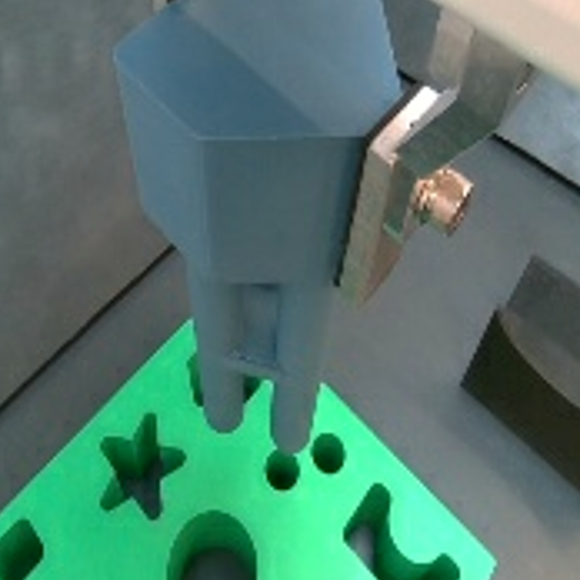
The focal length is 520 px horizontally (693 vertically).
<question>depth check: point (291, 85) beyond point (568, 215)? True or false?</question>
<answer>False</answer>
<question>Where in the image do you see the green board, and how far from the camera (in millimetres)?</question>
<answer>(58, 578), 286 mm</answer>
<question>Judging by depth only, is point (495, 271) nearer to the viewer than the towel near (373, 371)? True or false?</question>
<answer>I don't see the towel anywhere in the frame.</answer>
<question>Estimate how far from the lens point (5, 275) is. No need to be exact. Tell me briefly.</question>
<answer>That's 381 mm.</answer>
